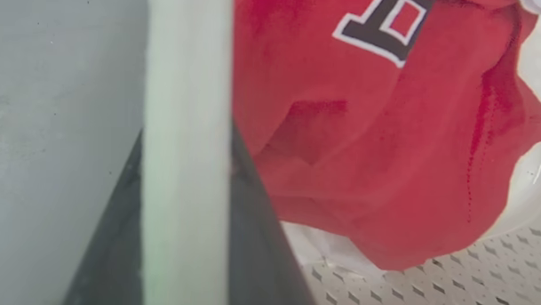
From where the picture was taken, the surface at column 49, row 20 is about 40.5 centimeters away.
The distance between the lens and the surface at column 73, row 73 is 42.1 centimeters.
Going straight from the surface at column 49, row 20 to the surface at column 3, row 167 covers 15.9 centimeters.
